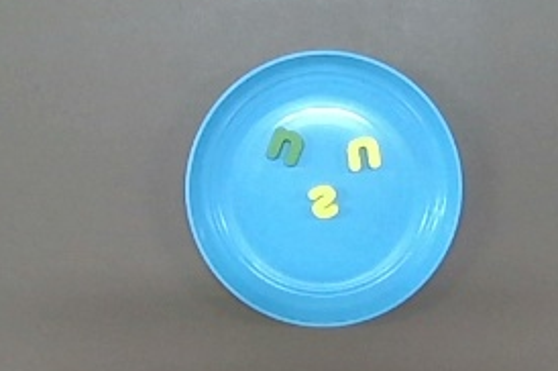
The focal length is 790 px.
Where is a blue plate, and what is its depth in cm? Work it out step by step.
Pixel: (322, 180)
Edge pixels: (186, 188), (461, 188)
Size in the image = 461 - 186 = 275 px
Real size ≈ 19.6 cm
Depth = focal length · real size / size in the image = 790 · 19.6 / 275 = 56.3 cm
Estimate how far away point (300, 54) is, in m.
0.546
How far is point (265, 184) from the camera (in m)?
0.582
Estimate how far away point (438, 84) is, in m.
0.570
